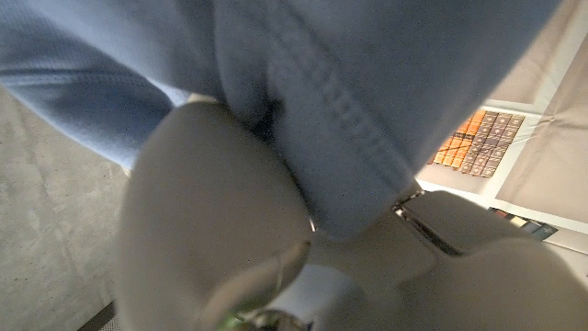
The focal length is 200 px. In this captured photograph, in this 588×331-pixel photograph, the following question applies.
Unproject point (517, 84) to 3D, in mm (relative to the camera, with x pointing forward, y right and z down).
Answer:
(330, 361, -136)

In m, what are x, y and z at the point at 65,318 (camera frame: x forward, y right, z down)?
(0.909, -1.022, 0.585)

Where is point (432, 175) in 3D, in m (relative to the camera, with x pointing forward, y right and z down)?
(0.408, 0.275, -0.001)

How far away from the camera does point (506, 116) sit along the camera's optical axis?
34.1cm

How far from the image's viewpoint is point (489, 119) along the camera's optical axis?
0.35 m

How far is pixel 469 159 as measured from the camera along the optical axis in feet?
1.24

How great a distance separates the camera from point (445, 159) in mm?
392

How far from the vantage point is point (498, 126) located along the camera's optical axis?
349mm

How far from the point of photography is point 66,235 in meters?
0.83

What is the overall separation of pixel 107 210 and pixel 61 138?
34.7 centimetres

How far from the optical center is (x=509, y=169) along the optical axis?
1.180 feet

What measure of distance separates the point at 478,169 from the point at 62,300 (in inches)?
59.87

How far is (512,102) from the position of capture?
1.103 ft

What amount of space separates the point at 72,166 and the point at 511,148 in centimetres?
132.1

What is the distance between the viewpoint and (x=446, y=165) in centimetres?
39.5
